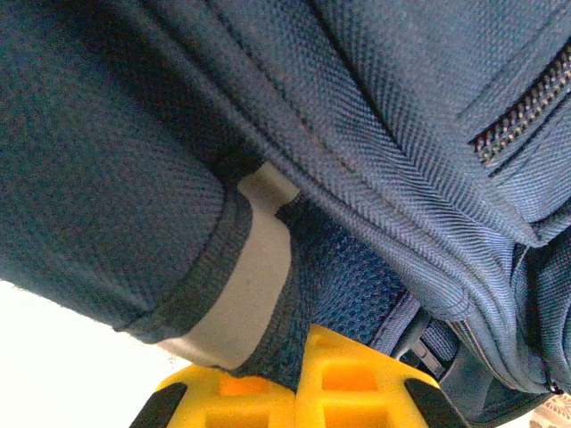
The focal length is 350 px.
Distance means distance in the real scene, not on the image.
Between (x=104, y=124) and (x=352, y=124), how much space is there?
3.8 cm

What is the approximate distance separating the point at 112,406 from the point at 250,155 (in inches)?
4.85

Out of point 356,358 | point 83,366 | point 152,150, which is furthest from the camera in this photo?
point 83,366

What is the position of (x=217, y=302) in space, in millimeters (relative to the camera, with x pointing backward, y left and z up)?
(-55, 11, -14)

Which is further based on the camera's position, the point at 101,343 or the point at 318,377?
the point at 101,343

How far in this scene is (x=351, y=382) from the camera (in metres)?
0.071

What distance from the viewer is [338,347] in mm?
76

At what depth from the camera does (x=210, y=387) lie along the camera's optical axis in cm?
6.2

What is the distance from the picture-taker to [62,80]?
43 millimetres

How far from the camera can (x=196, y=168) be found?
0.179ft

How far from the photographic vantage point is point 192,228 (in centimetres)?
5.2

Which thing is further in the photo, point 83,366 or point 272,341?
point 83,366

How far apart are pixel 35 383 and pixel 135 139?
0.368ft

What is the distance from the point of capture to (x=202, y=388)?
0.061 meters

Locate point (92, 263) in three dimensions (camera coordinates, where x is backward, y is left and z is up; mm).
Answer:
(-45, 26, -6)

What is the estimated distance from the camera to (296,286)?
0.066m

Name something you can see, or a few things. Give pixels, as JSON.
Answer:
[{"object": "student bag", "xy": [401, 108]}]
